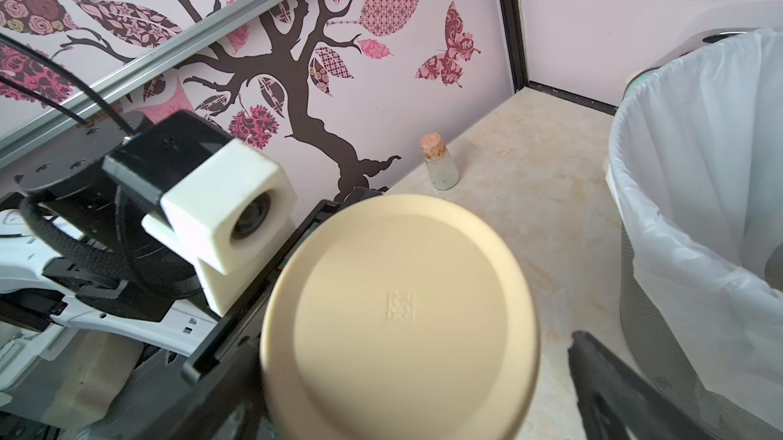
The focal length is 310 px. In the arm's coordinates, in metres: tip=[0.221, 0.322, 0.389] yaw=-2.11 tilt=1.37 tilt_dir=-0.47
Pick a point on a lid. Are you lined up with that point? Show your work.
Lid: at (399, 318)
Going straight down, the gripper lands at: (420, 354)
Gap right in the image ~ -0.004 m
Gap up in the image ~ 0.006 m
Image right, in the arm's axes = (cos(yaw), sin(yaw)) = (cos(-2.11), sin(-2.11)) = (-0.513, -0.858)
Image up, in the arm's axes = (-sin(yaw), cos(yaw)) = (0.858, -0.513)
Move = gap right * image right + gap up * image up = -0.004 * (-0.513, -0.858) + 0.006 * (0.858, -0.513) = (0.007, 0.000) m
New position = tip + move = (0.221, 0.322) + (0.007, 0.000) = (0.228, 0.322) m
Distance to move = sqrt(0.007**2 + 0.000**2) = 0.007 m
Lined up (within 0.02 m)? 0.007 < 0.02, so yes
